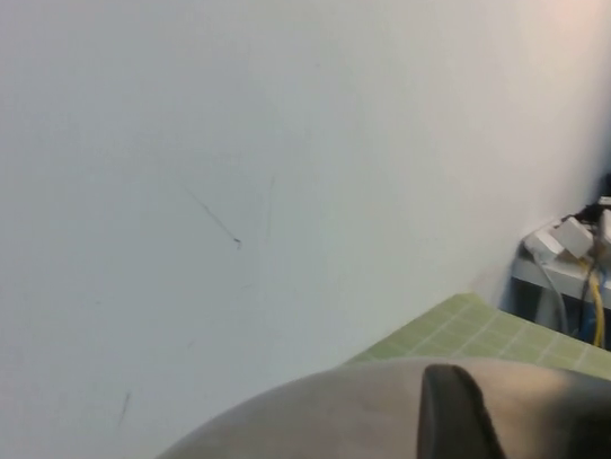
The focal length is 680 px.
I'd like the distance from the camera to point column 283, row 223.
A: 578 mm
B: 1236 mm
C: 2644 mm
A
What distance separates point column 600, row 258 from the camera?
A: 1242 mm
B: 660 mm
A
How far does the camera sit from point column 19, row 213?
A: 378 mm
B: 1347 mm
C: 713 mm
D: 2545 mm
A
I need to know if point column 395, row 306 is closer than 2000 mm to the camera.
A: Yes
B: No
A
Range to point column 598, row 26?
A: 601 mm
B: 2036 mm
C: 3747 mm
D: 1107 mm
D
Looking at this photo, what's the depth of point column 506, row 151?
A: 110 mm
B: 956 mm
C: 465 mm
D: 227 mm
B
